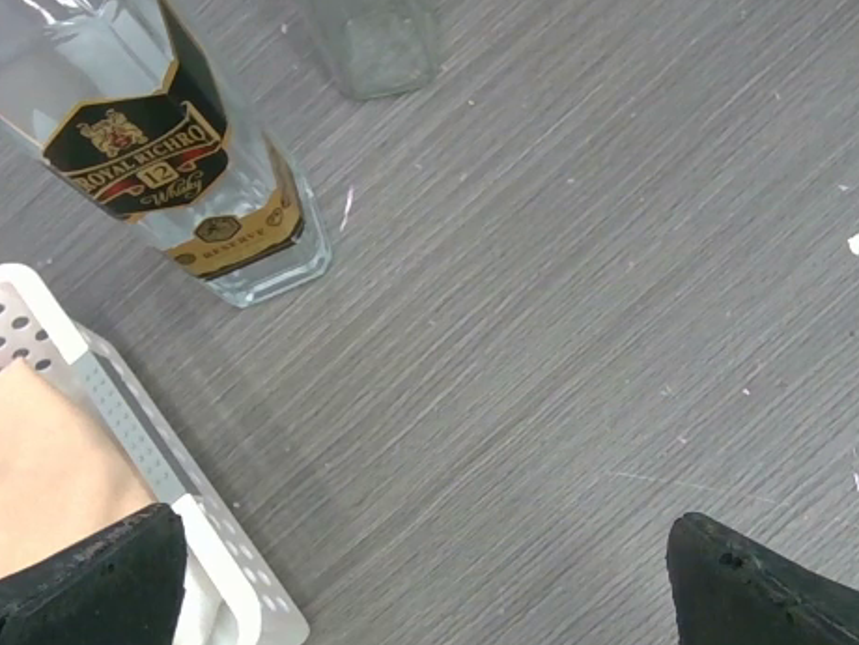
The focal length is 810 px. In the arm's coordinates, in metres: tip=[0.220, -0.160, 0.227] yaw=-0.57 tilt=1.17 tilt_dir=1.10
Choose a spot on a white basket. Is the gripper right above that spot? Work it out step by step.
White basket: pixel (112, 410)
Where the gripper would land: (542, 599)
Offset right in the picture ≈ -0.160 m
Offset up in the picture ≈ 0.072 m
Picture right, in the arm's axes = (cos(yaw), sin(yaw)) = (cos(-0.57), sin(-0.57)) = (0.842, -0.540)
Picture up, in the arm's axes = (-sin(yaw), cos(yaw)) = (0.540, 0.842)
Move = offset right * picture right + offset up * picture up = -0.160 * (0.842, -0.540) + 0.072 * (0.540, 0.842) = (-0.096, 0.147) m
Goal = tip + move = (0.220, -0.160) + (-0.096, 0.147) = (0.124, -0.013) m
Length of the move = sqrt((-0.096)^2 + 0.147^2) = 0.176 m
Lined up (within 0.02 m)? 0.176 >= 0.02, so no
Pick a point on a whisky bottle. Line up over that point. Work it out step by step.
Whisky bottle: pixel (168, 139)
Where the gripper would land: (542, 599)
Offset right in the picture ≈ -0.109 m
Offset up in the picture ≈ 0.149 m
Picture right, in the arm's axes = (cos(yaw), sin(yaw)) = (cos(-0.57), sin(-0.57)) = (0.842, -0.540)
Picture up, in the arm's axes = (-sin(yaw), cos(yaw)) = (0.540, 0.842)
Move = offset right * picture right + offset up * picture up = -0.109 * (0.842, -0.540) + 0.149 * (0.540, 0.842) = (-0.011, 0.184) m
Goal = tip + move = (0.220, -0.160) + (-0.011, 0.184) = (0.209, 0.024) m
Length of the move = sqrt((-0.011)^2 + 0.184^2) = 0.184 m
Lined up already (within 0.02 m)? 0.184 >= 0.02, so no
